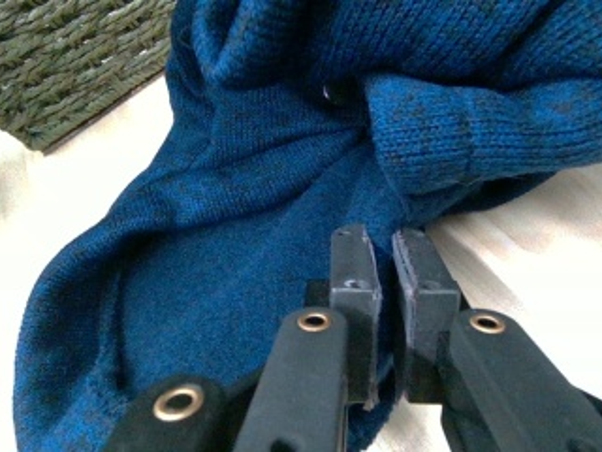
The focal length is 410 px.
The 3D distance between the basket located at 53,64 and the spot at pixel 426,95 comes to 21 cm.
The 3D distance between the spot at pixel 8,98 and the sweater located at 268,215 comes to 18 cm.
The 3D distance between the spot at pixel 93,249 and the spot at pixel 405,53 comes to 10 cm.
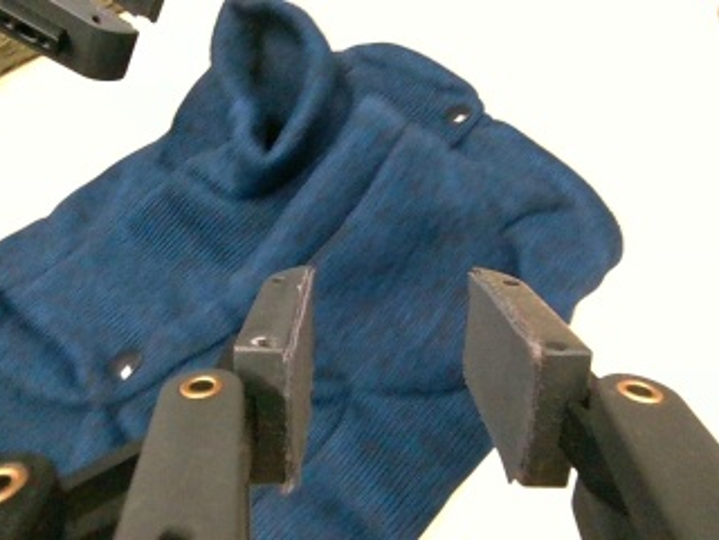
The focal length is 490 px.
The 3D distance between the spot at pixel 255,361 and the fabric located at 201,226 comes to 15 cm.
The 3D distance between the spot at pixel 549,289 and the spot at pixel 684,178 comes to 9 cm.
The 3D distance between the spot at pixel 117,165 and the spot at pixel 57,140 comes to 5 cm.
